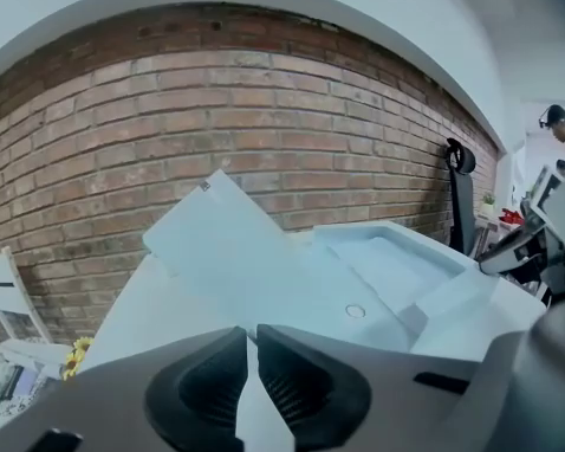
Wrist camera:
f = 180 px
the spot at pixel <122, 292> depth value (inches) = 9
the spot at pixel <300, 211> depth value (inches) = 22
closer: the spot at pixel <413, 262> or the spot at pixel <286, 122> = spot at pixel <413, 262>
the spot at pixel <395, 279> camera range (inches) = 12
